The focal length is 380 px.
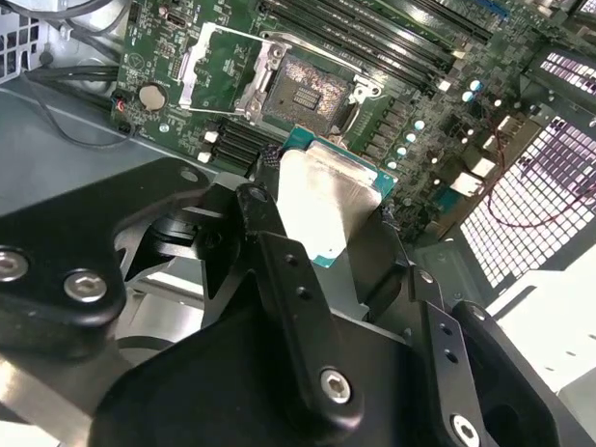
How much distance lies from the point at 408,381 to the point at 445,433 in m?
0.01

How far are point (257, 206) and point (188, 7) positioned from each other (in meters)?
0.23

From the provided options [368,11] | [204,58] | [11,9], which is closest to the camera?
[11,9]

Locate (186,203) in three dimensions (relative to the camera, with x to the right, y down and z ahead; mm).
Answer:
(-28, -5, 97)

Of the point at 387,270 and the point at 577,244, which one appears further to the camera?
the point at 577,244

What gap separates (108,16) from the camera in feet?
0.94

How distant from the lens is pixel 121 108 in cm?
29.3

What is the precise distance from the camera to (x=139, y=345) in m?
0.37

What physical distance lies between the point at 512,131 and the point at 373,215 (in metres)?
0.22

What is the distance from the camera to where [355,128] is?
320 mm

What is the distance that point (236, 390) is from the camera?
62 millimetres

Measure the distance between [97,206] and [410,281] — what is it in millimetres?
86

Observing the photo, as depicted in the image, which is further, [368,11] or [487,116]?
[487,116]

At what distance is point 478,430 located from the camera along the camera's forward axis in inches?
2.64

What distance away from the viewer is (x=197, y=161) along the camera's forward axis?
339mm

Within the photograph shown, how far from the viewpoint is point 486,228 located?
0.986 ft

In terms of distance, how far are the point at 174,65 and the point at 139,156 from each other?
0.08 m

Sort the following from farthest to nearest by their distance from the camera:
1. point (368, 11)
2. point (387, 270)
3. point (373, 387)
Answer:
point (368, 11) > point (387, 270) > point (373, 387)

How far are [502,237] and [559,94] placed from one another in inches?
4.09

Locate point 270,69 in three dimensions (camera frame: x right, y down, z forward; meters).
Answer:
(-0.021, -0.117, 0.287)

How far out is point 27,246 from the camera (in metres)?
0.06

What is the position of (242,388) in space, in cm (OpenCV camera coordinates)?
(-0.9, 2.7, 6.3)

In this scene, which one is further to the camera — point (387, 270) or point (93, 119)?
point (93, 119)
